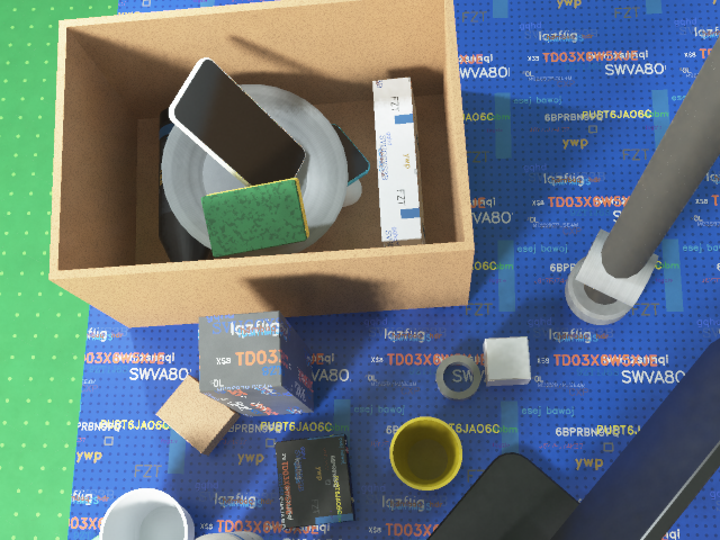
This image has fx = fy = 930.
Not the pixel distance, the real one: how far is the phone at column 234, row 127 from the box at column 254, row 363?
25.5 cm.
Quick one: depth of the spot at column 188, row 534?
91.1 cm.
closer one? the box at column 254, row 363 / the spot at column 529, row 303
The box at column 254, row 363.
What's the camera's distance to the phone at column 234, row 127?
92.5 cm.
